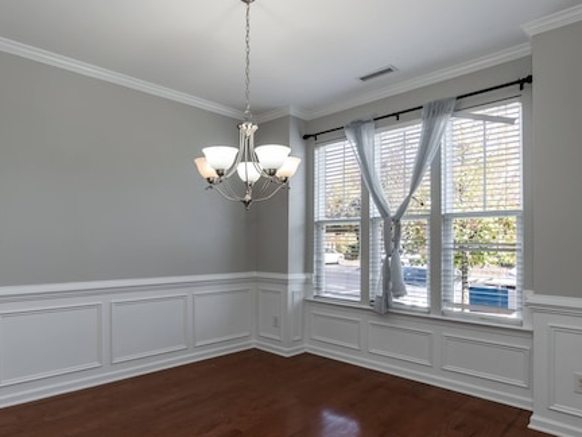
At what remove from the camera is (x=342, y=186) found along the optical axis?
15.3ft

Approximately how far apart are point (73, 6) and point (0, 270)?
6.57ft

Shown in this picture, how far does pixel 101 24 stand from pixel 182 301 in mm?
2625

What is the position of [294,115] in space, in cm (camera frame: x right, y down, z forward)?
(1, -117, 483)

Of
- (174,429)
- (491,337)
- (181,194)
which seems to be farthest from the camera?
(181,194)

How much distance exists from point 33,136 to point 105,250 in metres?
1.13

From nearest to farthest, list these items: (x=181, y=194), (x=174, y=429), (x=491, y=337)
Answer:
(x=174, y=429)
(x=491, y=337)
(x=181, y=194)

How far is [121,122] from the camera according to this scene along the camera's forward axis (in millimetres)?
3796

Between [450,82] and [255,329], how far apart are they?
3291 millimetres

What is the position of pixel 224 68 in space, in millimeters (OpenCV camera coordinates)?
(-609, -1329, 3708)

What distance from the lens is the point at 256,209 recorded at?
502 centimetres

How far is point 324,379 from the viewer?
386 cm

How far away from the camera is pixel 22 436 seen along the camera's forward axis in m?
2.48

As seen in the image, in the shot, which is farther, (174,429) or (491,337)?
(491,337)

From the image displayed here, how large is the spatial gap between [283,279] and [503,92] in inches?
106

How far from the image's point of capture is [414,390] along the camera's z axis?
368 cm

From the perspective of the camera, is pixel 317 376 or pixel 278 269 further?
pixel 278 269

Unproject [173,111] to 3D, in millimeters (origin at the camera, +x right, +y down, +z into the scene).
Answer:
(-1240, -1111, 4244)

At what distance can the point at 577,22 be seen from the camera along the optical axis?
3.09 metres

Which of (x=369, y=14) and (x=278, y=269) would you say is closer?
(x=369, y=14)

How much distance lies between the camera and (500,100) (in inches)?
144

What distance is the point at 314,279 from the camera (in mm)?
4862

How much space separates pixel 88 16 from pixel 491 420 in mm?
4055
